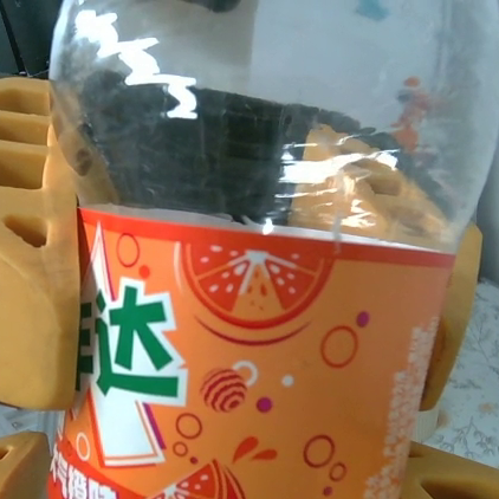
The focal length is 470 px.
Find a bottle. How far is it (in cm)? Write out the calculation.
Position in the image: (280, 159)
Edge pixels: (81, 272), (443, 294)
Size in the image = √((443 − 81)² + (294 − 272)²) = 363 px
True size ≈ 4.5 cm
Distance from the camera = focal length × true size ÷ size in the image = 470 × 4.5 ÷ 363 = 5.8 cm
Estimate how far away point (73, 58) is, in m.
0.064
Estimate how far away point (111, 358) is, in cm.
5.7
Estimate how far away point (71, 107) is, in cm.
6.4
